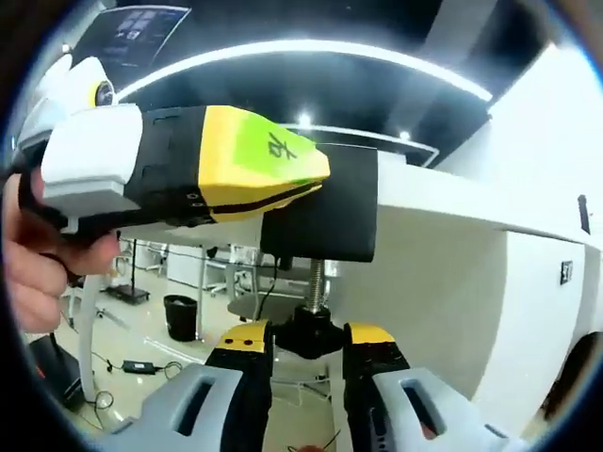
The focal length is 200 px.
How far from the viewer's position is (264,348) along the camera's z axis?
0.073 m

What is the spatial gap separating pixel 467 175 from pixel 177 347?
3903 mm

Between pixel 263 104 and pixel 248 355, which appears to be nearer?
pixel 248 355

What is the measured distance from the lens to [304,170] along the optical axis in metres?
0.063

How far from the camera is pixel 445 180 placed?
8.7 centimetres

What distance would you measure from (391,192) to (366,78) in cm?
290.2

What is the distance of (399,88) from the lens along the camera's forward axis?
2.117 meters

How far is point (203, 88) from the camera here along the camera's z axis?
2142 mm

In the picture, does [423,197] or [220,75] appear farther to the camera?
[220,75]

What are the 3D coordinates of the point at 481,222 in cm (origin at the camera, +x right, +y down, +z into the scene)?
(10.7, -0.3, 8.9)

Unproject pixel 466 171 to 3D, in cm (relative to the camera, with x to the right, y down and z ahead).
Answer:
(248.3, -87.2, 234.7)

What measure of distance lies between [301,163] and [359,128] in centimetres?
366.3

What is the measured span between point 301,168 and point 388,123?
3.642 m

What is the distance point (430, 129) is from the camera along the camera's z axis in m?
2.834

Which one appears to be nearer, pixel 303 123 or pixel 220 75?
pixel 220 75

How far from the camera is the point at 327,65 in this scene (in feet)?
6.289

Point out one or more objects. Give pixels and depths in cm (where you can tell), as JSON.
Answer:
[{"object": "white desk", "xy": [443, 254]}, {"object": "black clamp fixture", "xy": [325, 212], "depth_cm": 8.2}, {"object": "black tightening knob", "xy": [306, 330], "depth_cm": 9.3}, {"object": "threaded screw", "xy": [316, 282], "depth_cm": 9.8}]

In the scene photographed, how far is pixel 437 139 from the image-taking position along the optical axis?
306.3cm
